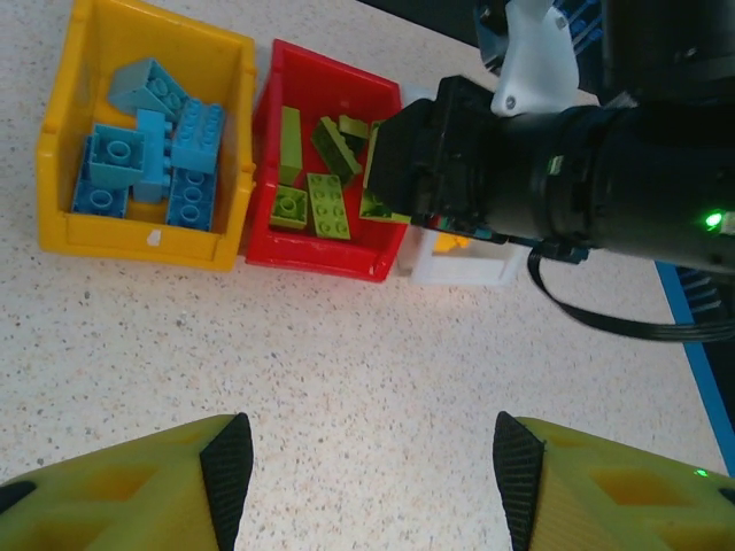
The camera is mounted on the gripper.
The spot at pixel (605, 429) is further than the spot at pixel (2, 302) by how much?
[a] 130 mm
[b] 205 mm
[b]
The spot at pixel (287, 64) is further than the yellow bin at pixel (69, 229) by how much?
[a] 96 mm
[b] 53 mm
[a]
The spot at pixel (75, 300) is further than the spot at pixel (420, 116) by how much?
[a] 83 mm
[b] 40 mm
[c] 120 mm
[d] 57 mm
[a]
